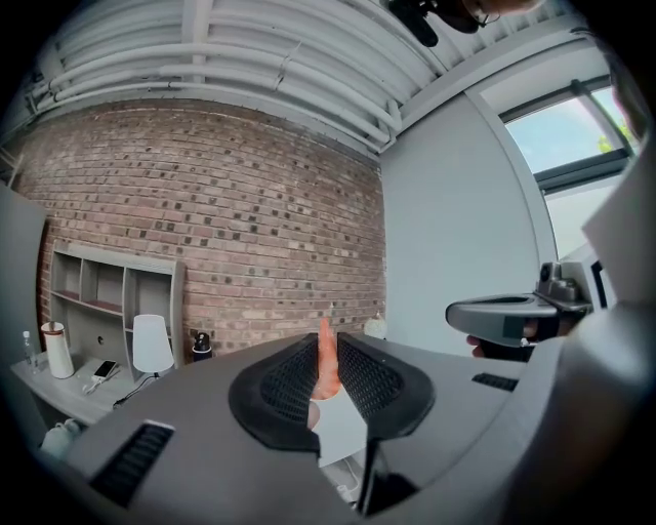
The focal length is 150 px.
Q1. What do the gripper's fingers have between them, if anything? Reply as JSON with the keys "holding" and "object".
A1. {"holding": true, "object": "orange-pink elongated item"}

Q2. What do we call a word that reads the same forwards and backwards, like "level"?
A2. A word like that is called a palindrome.

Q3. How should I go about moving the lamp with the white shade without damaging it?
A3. Hold it low down by its base or stem rather than by the shade, and keep the cord from snagging.

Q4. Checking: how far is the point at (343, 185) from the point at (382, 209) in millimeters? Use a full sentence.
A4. The distance from the point at (343, 185) to the point at (382, 209) is 451 mm.

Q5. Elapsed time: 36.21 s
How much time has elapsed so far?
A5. 36.21 s

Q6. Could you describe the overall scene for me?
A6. This is a wide, fisheye view of a room with a brick wall, a pale side wall with a window, and white pipes along the ceiling. A grey surface fills the foreground, and a small desk with shelves and a lamp stands on the left. Dark gripper fingers are in the middle, and another device is visible on the right.

